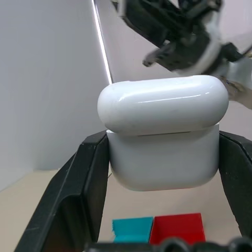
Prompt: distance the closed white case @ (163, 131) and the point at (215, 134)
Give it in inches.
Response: 0.9 inches

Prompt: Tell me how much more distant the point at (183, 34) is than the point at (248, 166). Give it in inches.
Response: 5.4 inches

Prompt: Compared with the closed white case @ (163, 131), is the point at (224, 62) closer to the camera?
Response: no

